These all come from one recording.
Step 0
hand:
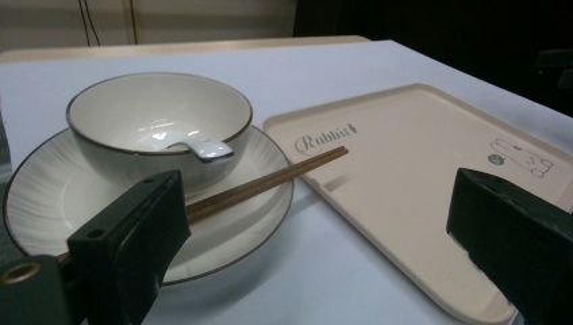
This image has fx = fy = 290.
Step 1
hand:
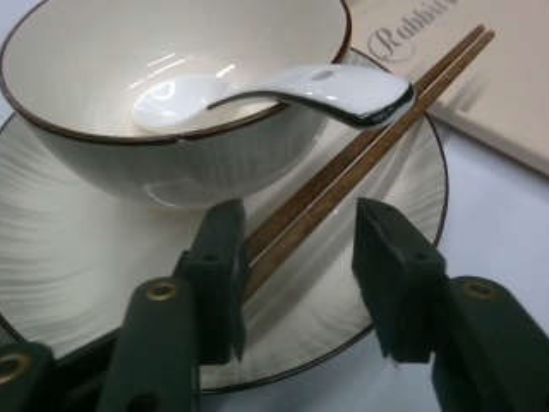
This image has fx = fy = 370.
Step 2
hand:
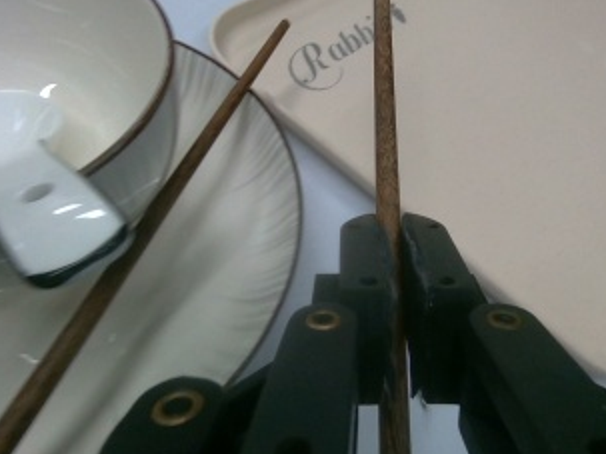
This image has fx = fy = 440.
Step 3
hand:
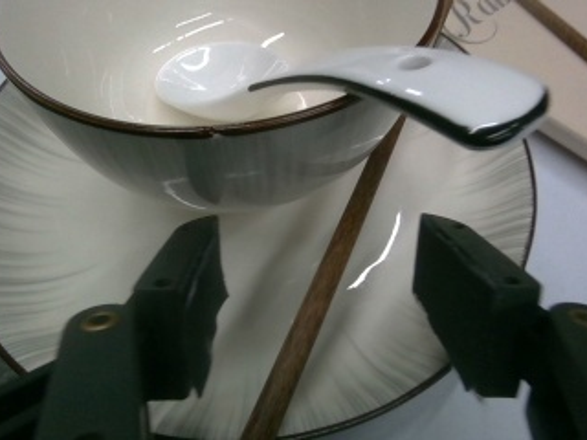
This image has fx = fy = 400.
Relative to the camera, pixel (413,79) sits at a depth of 6.6 cm.
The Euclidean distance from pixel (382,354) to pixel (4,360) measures 9.9 cm.
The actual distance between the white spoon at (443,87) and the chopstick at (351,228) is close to 8.0 cm.
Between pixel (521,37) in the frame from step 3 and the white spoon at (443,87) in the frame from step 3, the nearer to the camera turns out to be the white spoon at (443,87) in the frame from step 3.
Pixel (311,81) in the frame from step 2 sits 22.9 cm from the camera.
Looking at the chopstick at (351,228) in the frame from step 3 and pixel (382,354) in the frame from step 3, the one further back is the chopstick at (351,228) in the frame from step 3.
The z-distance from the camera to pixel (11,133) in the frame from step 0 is 25.8 cm.
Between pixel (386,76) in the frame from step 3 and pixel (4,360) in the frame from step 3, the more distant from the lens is pixel (4,360) in the frame from step 3.
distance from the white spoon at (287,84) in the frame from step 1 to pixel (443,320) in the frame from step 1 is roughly 6.2 cm
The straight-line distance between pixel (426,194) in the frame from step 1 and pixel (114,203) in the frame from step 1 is 13.0 cm.
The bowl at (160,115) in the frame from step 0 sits 24.2 cm from the camera.
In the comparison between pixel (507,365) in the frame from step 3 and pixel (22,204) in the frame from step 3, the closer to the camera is pixel (507,365) in the frame from step 3.
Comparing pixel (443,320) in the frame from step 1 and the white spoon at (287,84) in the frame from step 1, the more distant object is the white spoon at (287,84) in the frame from step 1.
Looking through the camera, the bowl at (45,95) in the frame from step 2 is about 16.3 cm away.
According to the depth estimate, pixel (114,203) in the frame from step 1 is 16.3 cm from the camera.
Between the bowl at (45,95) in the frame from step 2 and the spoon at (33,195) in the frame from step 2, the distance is 9.6 cm.
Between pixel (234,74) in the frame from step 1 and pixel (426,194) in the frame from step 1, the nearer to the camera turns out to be pixel (426,194) in the frame from step 1.
